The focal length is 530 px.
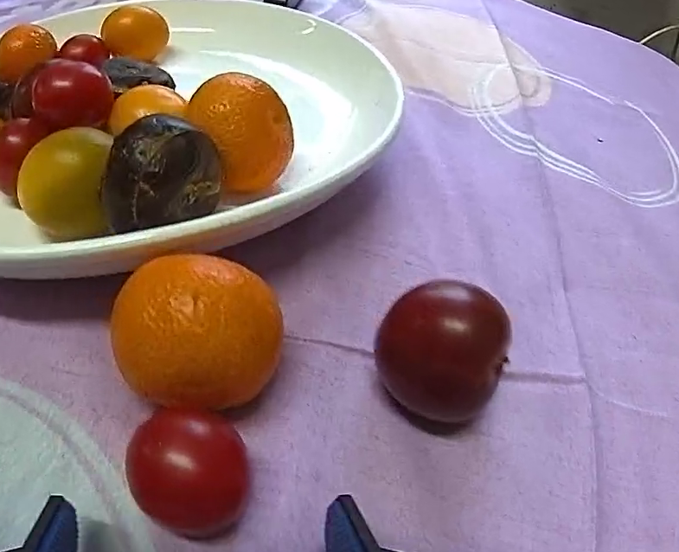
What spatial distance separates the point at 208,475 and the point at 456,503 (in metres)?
0.07

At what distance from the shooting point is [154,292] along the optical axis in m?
0.12

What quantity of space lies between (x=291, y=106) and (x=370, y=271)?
108mm

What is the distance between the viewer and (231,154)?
0.17 meters

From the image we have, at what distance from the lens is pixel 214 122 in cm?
17.3

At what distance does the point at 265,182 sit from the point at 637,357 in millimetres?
154

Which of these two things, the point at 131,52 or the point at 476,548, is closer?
the point at 476,548

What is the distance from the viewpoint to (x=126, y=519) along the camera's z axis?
115 mm

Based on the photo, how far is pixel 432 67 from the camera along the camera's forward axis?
1.068 feet

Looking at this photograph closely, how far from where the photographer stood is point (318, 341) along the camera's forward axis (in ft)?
0.54

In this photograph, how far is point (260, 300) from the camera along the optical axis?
13.1 cm

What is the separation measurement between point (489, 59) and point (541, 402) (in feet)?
0.88

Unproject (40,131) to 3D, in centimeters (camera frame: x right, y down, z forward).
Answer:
(-10.6, -5.8, 17.2)

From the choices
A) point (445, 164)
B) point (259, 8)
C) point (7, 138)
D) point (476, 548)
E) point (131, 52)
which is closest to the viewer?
point (476, 548)

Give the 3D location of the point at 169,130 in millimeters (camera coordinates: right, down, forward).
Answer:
(-46, -43, 144)

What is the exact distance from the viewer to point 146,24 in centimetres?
26.8

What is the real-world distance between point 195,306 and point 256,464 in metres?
0.04

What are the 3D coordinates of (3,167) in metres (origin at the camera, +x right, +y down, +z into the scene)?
(-0.121, -0.046, 0.168)

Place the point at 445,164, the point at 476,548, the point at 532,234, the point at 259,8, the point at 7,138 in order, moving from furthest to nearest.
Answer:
the point at 259,8 → the point at 445,164 → the point at 532,234 → the point at 7,138 → the point at 476,548

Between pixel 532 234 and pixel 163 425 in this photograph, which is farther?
pixel 532 234

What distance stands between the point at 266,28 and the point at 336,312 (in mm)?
201

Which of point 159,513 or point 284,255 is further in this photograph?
point 284,255

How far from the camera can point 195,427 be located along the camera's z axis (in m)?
0.11
